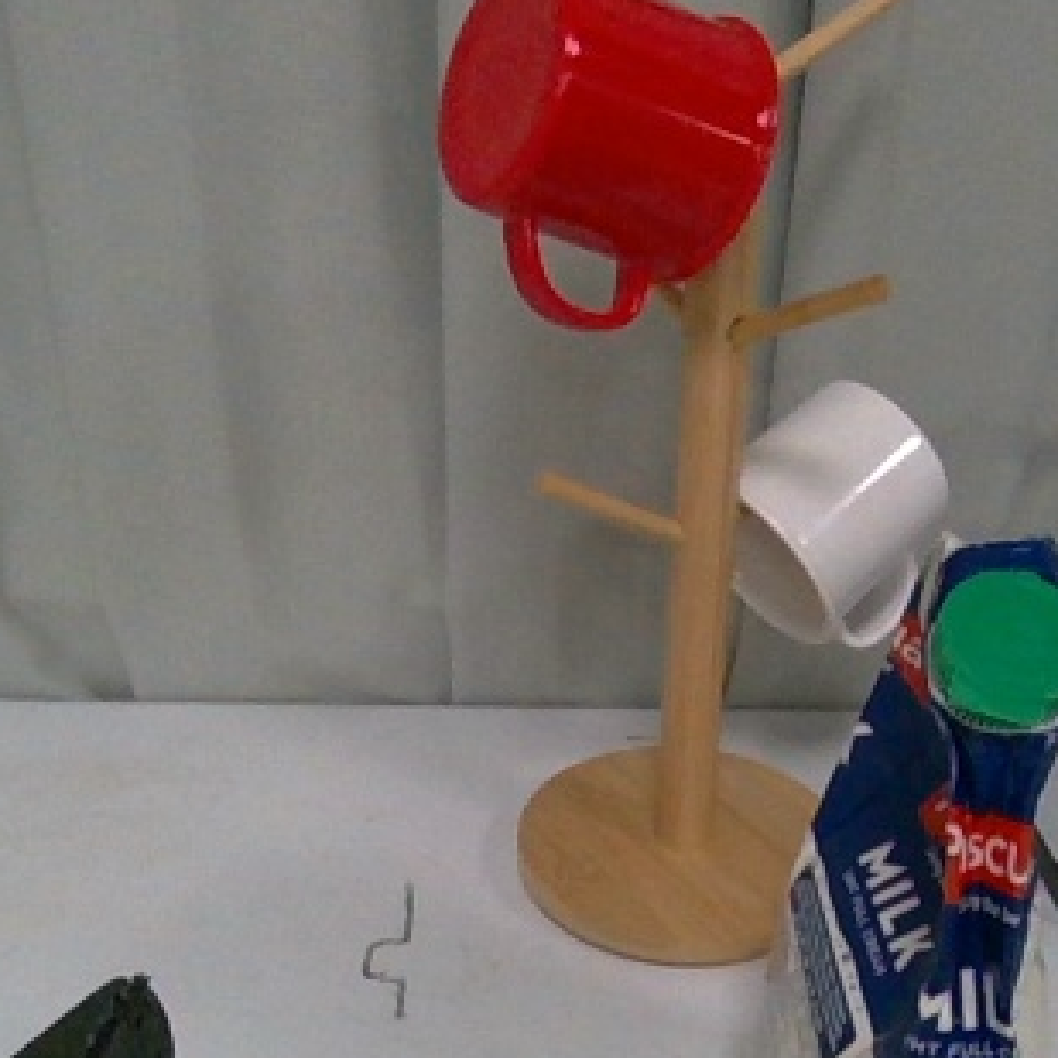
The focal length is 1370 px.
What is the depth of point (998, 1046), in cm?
28.2
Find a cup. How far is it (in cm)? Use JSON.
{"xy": [607, 121], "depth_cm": 34.7}
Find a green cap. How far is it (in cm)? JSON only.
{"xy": [1008, 648], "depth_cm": 26.9}
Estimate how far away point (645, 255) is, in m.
0.379
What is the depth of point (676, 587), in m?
0.462
